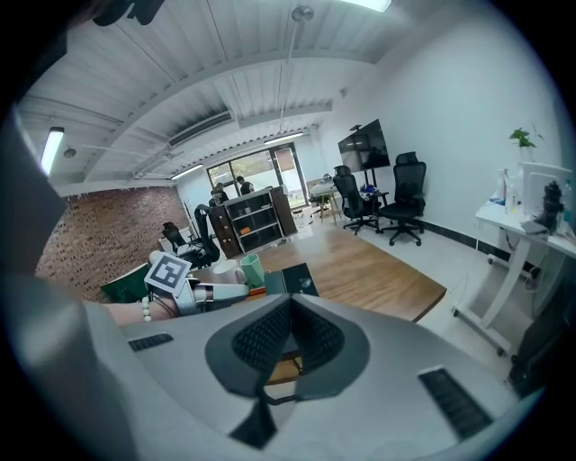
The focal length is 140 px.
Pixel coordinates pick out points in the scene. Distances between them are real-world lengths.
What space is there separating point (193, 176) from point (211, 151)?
1.11 meters

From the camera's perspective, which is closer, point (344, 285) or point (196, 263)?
point (344, 285)

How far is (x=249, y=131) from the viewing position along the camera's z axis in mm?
3128

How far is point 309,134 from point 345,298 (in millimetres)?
4963

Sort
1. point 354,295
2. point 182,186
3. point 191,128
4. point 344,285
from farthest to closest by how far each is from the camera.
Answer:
point 182,186
point 191,128
point 344,285
point 354,295

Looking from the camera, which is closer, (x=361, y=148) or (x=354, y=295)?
(x=354, y=295)

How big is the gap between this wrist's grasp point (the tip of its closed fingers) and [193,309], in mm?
164

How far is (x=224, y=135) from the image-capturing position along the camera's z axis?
2.35m

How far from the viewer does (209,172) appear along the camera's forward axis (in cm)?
399.0

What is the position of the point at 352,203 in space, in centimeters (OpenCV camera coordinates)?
(89.5, -37.2, 181.6)

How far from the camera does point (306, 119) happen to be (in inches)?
124.71

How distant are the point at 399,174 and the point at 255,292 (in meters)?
2.14

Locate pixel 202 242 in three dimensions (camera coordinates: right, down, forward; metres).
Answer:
(-1.159, 0.170, 1.637)

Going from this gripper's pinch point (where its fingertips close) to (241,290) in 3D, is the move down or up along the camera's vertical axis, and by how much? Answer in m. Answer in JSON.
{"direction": "down", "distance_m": 0.065}

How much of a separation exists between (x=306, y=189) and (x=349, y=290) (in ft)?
14.71

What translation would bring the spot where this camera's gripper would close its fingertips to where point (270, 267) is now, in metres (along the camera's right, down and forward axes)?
(-0.069, 0.098, 0.419)

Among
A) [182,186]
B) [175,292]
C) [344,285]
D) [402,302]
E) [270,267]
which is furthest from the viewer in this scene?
[182,186]

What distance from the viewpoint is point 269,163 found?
168.29 inches

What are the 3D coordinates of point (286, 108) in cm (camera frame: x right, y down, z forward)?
(-6.5, -276.3, 248.1)

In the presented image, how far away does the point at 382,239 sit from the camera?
5.526 feet

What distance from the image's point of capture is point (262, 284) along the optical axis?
413 millimetres

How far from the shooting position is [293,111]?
2529mm

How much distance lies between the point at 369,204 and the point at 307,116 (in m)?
2.99

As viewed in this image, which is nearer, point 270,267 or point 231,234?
point 270,267

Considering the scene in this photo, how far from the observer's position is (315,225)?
2.88 m

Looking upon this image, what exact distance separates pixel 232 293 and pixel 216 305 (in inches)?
1.49

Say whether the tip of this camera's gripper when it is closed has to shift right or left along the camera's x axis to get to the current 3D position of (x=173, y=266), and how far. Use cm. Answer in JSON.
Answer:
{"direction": "left", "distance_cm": 18.1}
